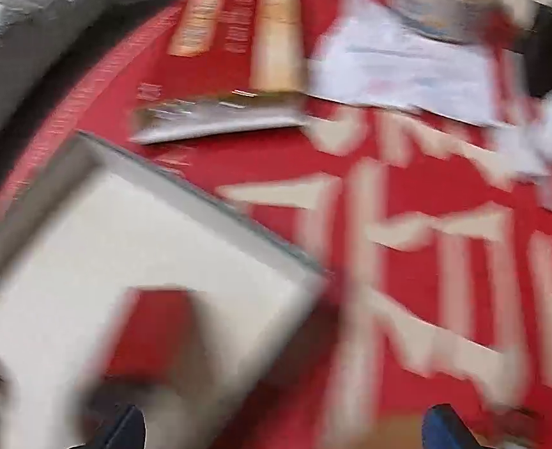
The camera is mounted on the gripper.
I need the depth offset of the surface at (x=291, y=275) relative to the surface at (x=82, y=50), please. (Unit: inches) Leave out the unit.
-41.0
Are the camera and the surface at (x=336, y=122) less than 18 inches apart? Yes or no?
Yes
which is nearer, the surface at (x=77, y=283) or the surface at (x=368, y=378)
surface at (x=368, y=378)
